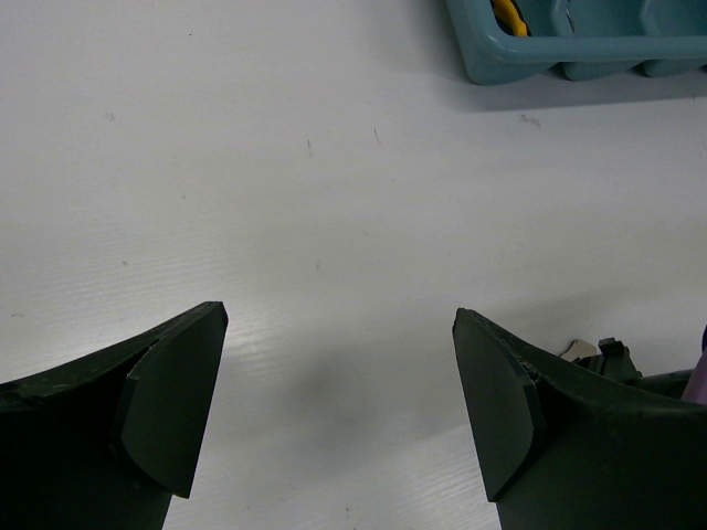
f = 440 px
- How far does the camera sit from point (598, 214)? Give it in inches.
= 17.5
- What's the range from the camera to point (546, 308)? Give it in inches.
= 15.8
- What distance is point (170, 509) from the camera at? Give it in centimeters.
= 10.7
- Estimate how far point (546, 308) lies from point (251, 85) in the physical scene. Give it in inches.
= 13.0
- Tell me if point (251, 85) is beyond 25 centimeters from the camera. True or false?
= true
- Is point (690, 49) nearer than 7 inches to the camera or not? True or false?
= false
